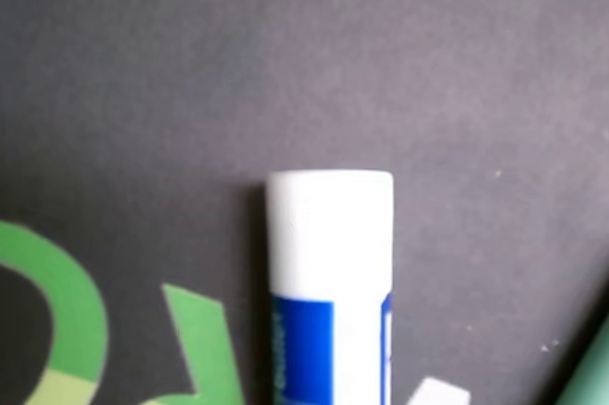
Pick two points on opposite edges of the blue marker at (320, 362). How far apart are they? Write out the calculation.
Physical span: about 1.7 cm
Endpoints: (274, 362), (389, 362)
Span in the image = 389 - 274 = 115 px
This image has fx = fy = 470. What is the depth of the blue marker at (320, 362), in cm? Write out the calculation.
Distance = focal length * physical span / span in the image = 470 * 1.7 / 115 = 6.9 cm
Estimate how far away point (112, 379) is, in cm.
7.7
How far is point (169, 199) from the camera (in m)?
0.076
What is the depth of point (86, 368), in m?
0.076
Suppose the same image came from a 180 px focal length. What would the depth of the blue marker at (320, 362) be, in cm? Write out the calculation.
Distance = focal length * physical span / span in the image = 180 * 1.7 / 115 = 2.7 cm
